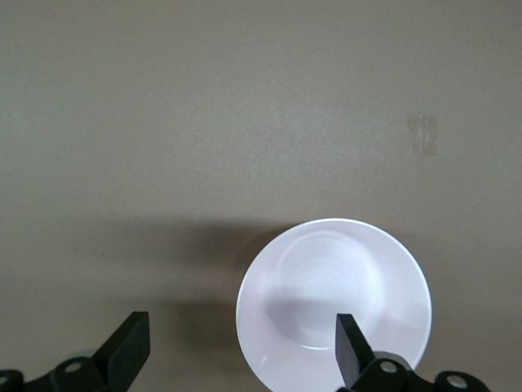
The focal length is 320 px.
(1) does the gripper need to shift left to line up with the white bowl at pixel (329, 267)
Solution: no
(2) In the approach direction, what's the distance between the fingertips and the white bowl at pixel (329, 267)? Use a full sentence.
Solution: Depth-wise, along the approach, the white bowl at pixel (329, 267) lies in front of the fingers by 70 mm.
